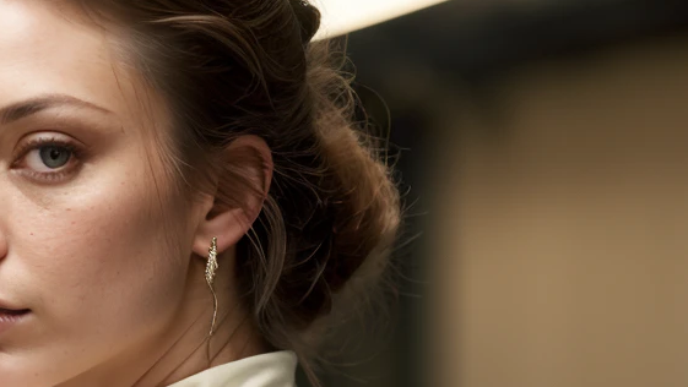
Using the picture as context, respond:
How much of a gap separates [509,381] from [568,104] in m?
0.96

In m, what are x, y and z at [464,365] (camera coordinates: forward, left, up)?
(4.18, -0.41, -0.59)

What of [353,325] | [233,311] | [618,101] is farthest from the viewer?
[618,101]

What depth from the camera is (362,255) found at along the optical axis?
1.20 metres

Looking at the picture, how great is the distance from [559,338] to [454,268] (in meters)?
0.43

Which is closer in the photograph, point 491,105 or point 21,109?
point 21,109

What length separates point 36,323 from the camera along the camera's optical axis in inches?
34.8

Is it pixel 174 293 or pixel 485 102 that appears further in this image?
pixel 485 102

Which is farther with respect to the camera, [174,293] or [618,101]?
[618,101]

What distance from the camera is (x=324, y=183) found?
113 centimetres

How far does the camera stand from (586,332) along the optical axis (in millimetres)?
4032

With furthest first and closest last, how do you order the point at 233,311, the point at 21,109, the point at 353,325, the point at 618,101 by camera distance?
the point at 618,101 > the point at 353,325 > the point at 233,311 > the point at 21,109

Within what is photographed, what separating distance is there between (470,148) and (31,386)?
3.42 metres

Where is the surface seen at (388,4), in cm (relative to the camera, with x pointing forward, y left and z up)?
(343, -12, 53)

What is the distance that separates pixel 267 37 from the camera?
103 cm

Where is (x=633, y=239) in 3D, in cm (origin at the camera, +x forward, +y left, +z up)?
(396, -93, -15)

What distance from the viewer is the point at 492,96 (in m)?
4.22

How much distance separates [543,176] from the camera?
4188mm

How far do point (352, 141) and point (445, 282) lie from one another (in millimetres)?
3046

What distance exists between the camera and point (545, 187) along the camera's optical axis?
13.7 ft

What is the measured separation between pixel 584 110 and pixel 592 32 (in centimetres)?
36

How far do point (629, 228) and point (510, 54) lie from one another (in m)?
0.68

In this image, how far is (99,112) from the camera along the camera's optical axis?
0.90 meters
